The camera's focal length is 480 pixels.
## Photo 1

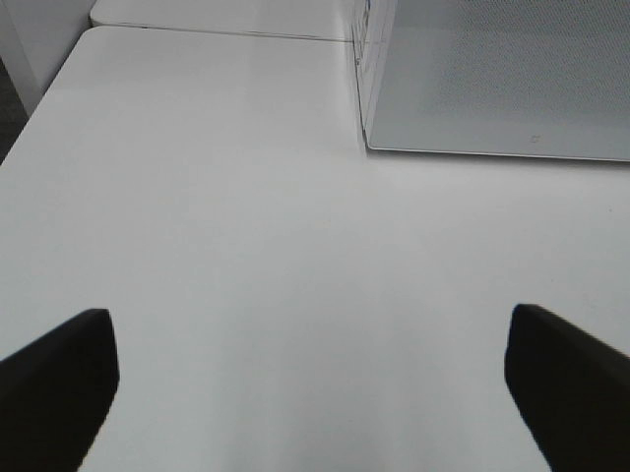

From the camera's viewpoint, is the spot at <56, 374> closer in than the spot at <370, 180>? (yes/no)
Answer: yes
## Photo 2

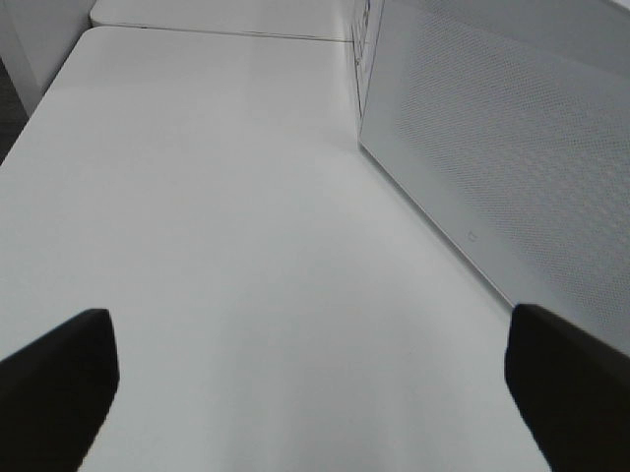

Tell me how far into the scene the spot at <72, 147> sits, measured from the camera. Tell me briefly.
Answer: Its depth is about 50.7 cm.
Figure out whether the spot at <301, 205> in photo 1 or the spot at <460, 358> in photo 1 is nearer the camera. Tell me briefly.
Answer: Pretty sure it's the spot at <460, 358> in photo 1.
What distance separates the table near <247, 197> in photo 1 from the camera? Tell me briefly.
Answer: Somewhere near 47.4 cm.
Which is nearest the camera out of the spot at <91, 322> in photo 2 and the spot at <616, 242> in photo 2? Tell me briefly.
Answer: Pretty sure it's the spot at <91, 322> in photo 2.
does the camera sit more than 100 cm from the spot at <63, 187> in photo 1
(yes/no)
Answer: no
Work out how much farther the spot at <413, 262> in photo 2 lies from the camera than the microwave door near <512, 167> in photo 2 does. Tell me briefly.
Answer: Roughly 8.3 cm farther from the camera.
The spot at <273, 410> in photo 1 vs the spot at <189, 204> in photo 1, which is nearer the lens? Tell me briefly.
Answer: I'd say the spot at <273, 410> in photo 1.
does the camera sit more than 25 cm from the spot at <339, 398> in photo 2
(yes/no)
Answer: yes
